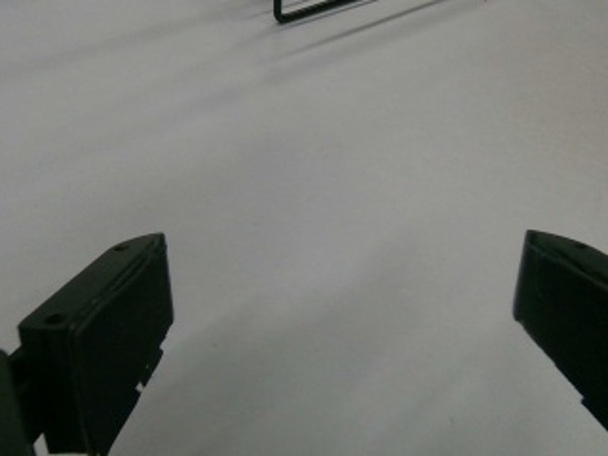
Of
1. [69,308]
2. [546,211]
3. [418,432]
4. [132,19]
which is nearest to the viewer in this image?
[69,308]

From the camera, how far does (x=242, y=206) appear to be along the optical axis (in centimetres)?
15.6

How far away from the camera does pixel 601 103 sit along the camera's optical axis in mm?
214

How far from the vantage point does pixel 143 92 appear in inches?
7.33

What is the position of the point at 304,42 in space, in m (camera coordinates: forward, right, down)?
(0.219, 0.000, -0.099)

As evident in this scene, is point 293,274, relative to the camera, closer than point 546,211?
Yes

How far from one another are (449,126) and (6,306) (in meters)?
0.187

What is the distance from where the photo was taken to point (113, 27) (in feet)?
0.696

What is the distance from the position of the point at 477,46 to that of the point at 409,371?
0.635ft

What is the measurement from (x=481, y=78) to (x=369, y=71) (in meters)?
0.060

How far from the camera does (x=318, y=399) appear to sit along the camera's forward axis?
0.119 meters

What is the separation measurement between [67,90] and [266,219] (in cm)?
11.3

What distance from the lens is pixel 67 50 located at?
7.80 inches

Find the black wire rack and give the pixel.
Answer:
(316,8)

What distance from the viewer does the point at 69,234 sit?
0.142 metres

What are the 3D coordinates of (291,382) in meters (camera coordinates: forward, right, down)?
(0.121, -0.004, 0.046)

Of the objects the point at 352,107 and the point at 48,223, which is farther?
the point at 352,107

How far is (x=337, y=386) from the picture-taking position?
4.80 inches
